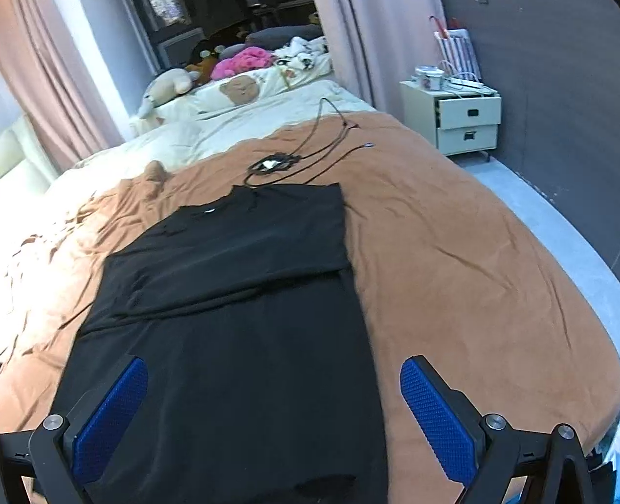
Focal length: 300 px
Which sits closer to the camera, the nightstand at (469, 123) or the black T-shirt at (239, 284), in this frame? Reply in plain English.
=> Checking the nightstand at (469, 123) against the black T-shirt at (239, 284), the one with less depth is the black T-shirt.
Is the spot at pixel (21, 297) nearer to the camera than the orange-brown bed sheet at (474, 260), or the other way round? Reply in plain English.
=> Measured from the camera, the closer of the orange-brown bed sheet at (474, 260) and the spot at pixel (21, 297) is the orange-brown bed sheet at (474, 260).
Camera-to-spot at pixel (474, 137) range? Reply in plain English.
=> The spot at pixel (474, 137) lies at roughly 1396 millimetres from the camera.
